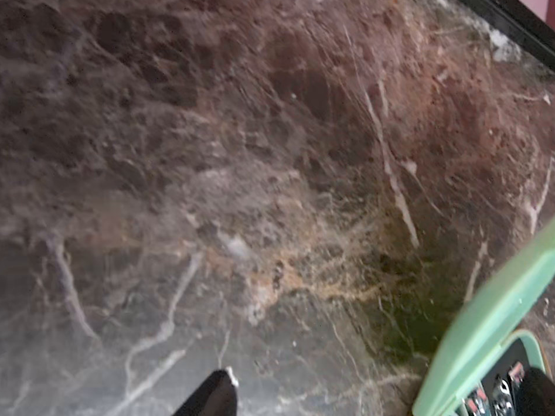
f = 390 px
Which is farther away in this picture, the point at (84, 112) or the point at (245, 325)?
The point at (245, 325)
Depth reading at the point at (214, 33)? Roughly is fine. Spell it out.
Sixteen centimetres
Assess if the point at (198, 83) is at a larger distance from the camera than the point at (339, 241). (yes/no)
No
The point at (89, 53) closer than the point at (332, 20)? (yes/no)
Yes
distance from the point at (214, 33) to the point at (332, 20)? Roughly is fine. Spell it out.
Six centimetres
